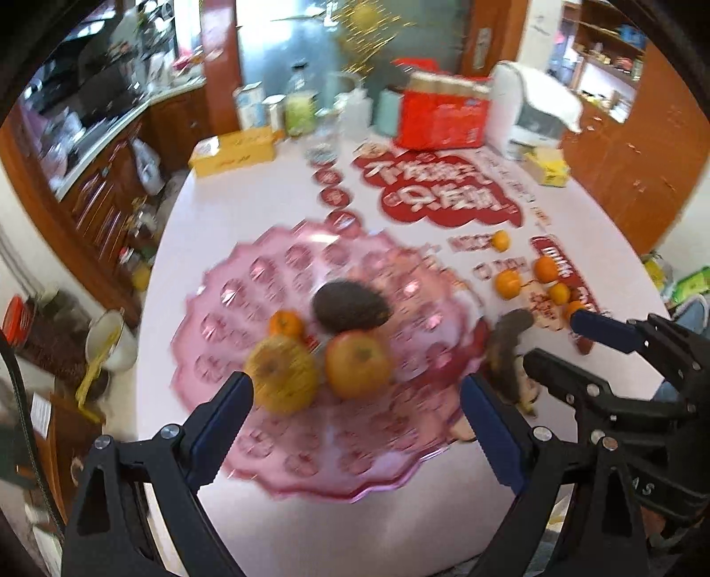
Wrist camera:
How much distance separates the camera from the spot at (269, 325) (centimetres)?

27.0 centimetres

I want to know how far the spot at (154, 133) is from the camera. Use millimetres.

1314 millimetres

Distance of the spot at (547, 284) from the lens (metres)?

0.367 metres

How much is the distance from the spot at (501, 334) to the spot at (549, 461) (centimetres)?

25.6 centimetres

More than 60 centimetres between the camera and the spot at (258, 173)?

no

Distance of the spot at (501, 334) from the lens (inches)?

11.1 inches

